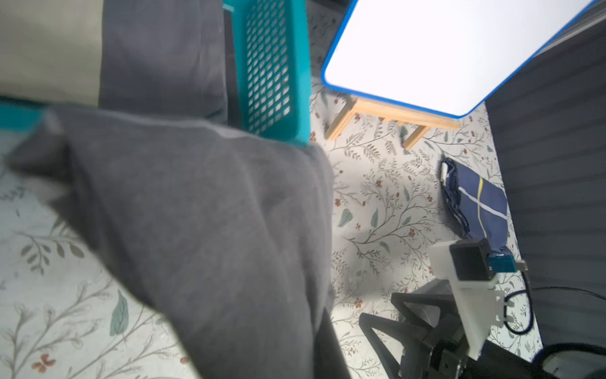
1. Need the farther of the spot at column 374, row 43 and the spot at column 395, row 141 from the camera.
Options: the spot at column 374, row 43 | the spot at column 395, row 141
the spot at column 395, row 141
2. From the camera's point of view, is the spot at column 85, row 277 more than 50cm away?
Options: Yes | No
No
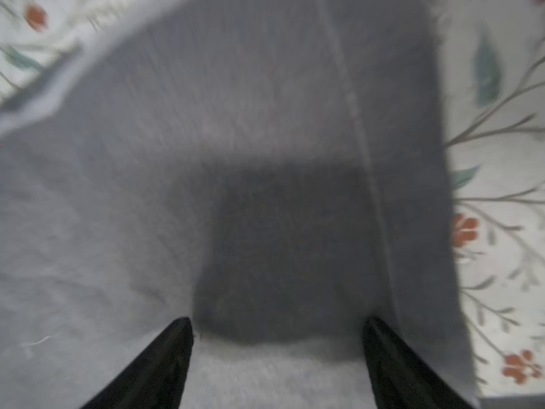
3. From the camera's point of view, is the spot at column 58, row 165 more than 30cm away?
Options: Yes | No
No
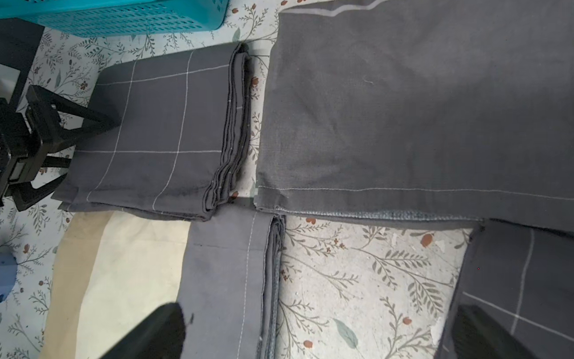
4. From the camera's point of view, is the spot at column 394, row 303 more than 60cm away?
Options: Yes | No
No
